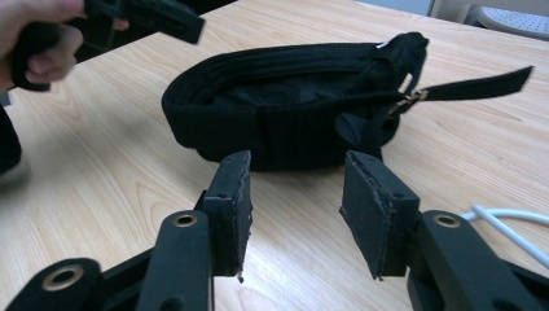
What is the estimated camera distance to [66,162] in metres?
0.26

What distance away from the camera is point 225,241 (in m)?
0.07

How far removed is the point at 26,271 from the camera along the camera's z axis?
0.19 metres

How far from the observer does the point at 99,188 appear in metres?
0.24

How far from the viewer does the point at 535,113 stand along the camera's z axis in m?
0.26

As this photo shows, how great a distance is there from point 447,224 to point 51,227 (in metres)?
0.26

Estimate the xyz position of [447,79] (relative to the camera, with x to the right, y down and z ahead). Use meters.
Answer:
(0.193, -0.085, 0.310)

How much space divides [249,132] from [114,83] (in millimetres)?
267

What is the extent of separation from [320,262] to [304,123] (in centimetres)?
8.9

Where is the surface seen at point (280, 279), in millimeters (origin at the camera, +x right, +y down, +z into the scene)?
(4, 77, 175)

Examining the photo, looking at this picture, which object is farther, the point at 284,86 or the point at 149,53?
the point at 149,53

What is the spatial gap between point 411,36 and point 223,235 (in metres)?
0.23

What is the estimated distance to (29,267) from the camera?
19.1 centimetres

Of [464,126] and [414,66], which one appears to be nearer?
[414,66]

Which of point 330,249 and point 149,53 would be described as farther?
point 149,53

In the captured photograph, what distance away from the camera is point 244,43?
405 millimetres

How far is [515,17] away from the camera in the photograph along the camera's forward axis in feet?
4.21

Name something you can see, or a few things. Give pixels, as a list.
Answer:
- small metal buckle (409, 99)
